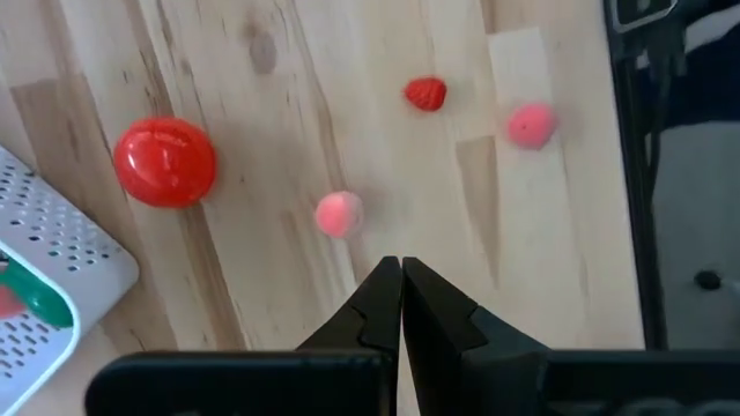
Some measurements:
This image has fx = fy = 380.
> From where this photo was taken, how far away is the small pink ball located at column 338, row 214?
23.9 cm.
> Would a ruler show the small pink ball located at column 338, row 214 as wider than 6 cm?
No.
